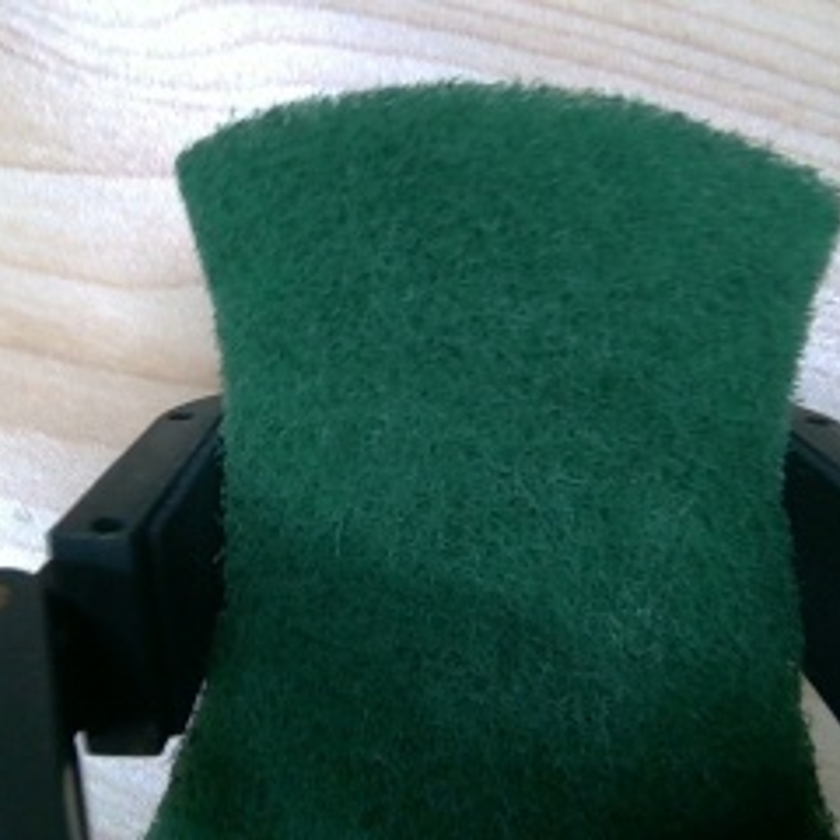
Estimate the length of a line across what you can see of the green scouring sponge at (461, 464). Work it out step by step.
Real size ≈ 5.5 cm
Edges: (230, 459), (779, 471)
Apparent size = √((779 − 230)² + (471 − 459)²) = 549 px
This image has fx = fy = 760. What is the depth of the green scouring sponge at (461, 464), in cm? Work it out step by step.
Distance = focal length × real size / apparent size = 760 × 5.5 / 549 = 7.6 cm
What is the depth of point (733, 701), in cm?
7.1
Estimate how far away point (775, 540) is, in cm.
7.7
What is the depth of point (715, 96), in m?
0.116
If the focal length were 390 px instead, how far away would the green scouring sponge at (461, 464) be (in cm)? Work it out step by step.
Distance = focal length × real size / apparent size = 390 × 5.5 / 549 = 3.9 cm
